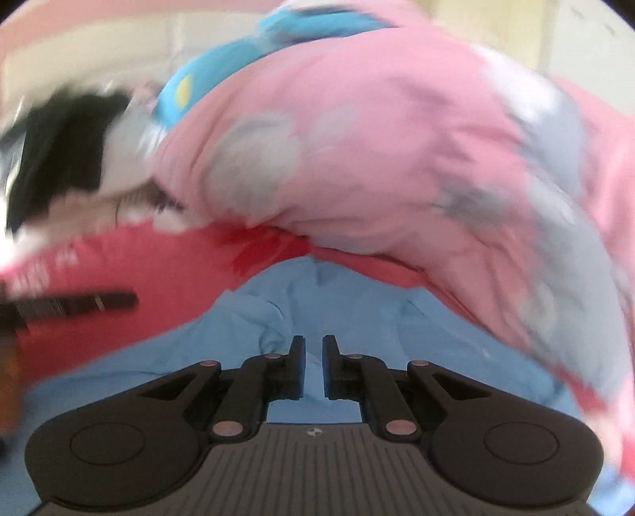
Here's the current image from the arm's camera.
> In this picture, how far from the camera is the surface at (258, 311)?
[A] 41.2 centimetres
[B] 25.8 centimetres
[C] 16.1 centimetres
B
> Say the depth of the quilt at pixel (357, 159).
[A] 21.9 centimetres
[B] 12.3 centimetres
A
> For this image, is the camera closer to the surface at (190, 251) or not, when compared with the blue garment at pixel (357, 318)?
[A] No
[B] Yes
A
> Who's farther from the camera here, the surface at (209, 61) or the surface at (366, 152)?
[A] the surface at (209, 61)
[B] the surface at (366, 152)
A
> Estimate the distance between the camera and the surface at (303, 73).
[A] 53.5 centimetres
[B] 35.4 centimetres
[C] 81.0 centimetres
[D] 23.4 centimetres
D
